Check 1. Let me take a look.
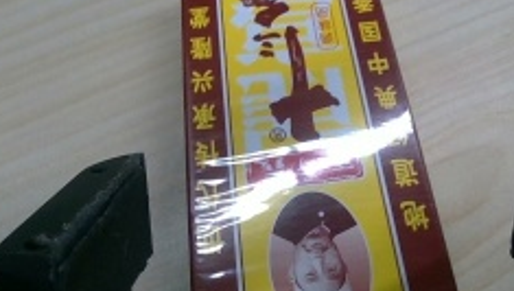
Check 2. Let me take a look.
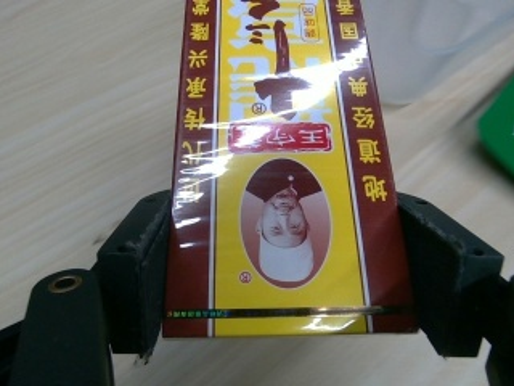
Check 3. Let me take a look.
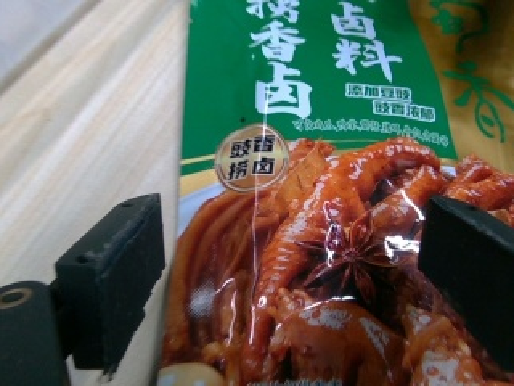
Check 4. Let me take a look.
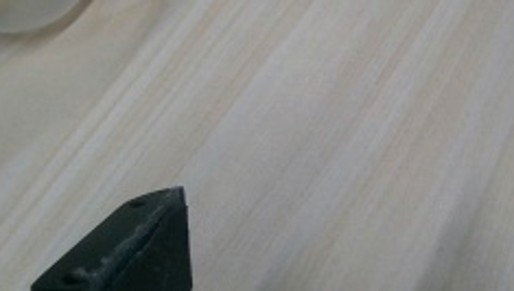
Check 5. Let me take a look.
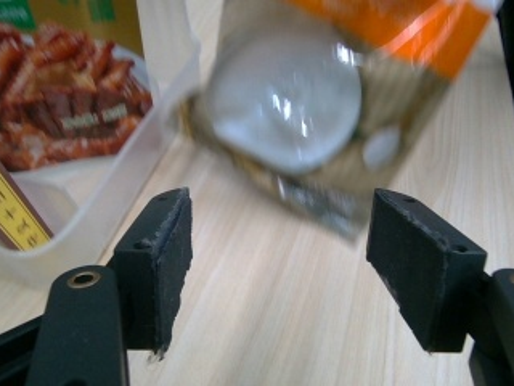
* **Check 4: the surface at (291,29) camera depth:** 17.2 centimetres.
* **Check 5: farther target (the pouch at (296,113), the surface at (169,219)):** The pouch at (296,113).
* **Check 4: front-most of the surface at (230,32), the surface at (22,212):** The surface at (22,212).
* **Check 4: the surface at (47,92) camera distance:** 16.7 centimetres.
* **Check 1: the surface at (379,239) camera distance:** 10.6 centimetres.
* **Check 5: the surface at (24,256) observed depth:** 16.1 centimetres.
